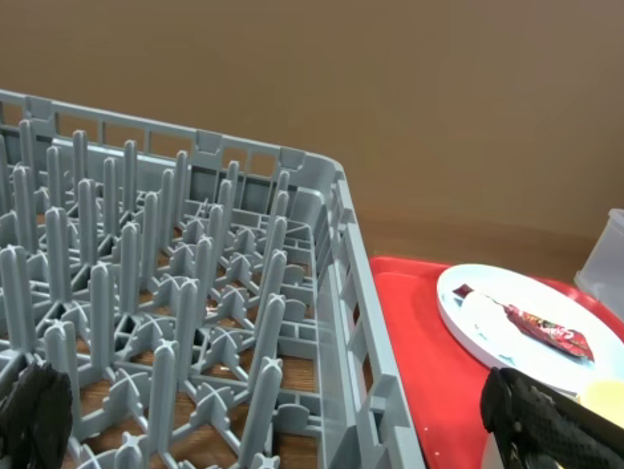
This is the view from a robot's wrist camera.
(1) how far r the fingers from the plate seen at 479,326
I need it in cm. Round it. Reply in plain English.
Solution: The distance from the fingertips to the plate seen at 479,326 is 38cm.
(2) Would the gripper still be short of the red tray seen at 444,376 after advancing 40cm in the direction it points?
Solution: no
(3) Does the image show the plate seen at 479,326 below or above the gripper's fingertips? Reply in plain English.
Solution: The plate seen at 479,326 appears above the gripper's fingertips in the image.
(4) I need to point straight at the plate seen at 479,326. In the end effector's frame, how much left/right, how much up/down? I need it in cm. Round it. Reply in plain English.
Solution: In the end effector's frame, pointing the fingers straight at the plate seen at 479,326 calls for a shift of 20cm right and 19cm down.
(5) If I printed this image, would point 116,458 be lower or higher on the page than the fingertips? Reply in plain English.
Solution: In the image, point 116,458 appears lower than the fingertips.
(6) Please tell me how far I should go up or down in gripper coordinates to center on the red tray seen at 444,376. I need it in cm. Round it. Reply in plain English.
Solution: The gripper's vertical error to the red tray seen at 444,376, expressed in its own frame, is 19cm down.
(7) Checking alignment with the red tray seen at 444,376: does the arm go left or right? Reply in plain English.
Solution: To line up with the red tray seen at 444,376, the gripper must shift right.
